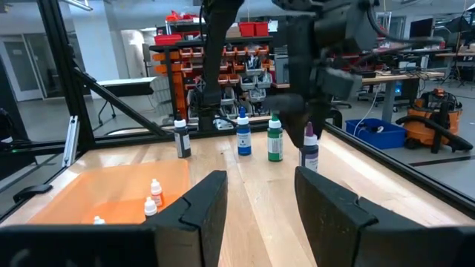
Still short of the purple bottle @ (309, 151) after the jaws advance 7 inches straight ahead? yep
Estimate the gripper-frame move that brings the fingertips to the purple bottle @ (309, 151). 4.5 inches right; 4.9 inches down; 11.7 inches forward
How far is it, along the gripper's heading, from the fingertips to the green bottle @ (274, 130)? around 15.8 inches
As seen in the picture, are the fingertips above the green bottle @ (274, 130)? nope
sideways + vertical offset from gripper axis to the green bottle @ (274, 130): 2.6 inches right; 4.7 inches down
